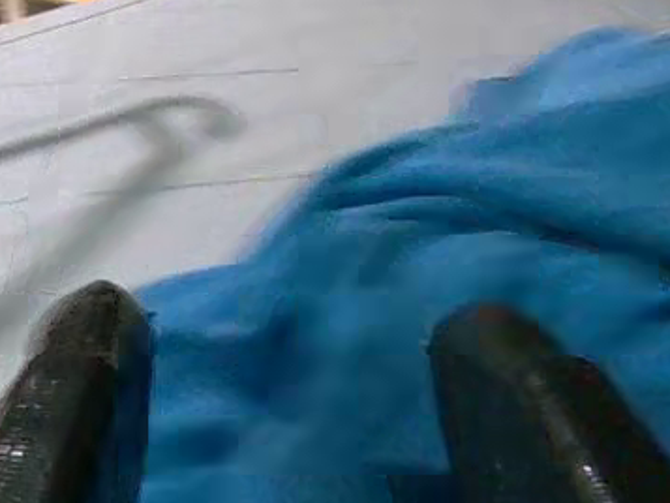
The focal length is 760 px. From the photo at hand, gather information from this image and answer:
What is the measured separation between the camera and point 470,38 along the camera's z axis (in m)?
0.441

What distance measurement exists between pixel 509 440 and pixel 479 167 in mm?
114

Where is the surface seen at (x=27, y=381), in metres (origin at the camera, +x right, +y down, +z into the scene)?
(-0.030, 0.013, 0.071)

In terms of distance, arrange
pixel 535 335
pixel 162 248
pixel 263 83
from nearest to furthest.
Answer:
pixel 535 335 < pixel 162 248 < pixel 263 83

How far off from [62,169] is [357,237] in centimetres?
14.1

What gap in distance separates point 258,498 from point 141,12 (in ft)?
1.215

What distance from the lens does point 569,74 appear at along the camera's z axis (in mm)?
282

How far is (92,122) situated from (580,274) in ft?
0.687

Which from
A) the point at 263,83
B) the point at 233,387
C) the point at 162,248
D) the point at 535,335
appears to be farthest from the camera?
the point at 263,83

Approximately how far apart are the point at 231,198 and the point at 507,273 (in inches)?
4.89

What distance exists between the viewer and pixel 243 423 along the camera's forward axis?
0.436 feet

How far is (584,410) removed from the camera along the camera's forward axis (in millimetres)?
75

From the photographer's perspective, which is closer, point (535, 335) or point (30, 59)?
point (535, 335)

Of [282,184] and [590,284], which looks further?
[282,184]

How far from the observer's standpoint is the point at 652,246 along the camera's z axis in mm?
158

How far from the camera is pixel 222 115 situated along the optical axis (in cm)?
31.7

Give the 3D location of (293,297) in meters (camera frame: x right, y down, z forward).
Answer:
(-0.009, 0.009, 0.154)

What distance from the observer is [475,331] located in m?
0.095

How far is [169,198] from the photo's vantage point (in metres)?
0.256

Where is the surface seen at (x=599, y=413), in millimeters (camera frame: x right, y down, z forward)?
(25, 16, 75)

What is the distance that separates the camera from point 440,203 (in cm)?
18.1

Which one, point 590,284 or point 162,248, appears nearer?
point 590,284

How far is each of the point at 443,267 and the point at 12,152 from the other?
7.16 inches
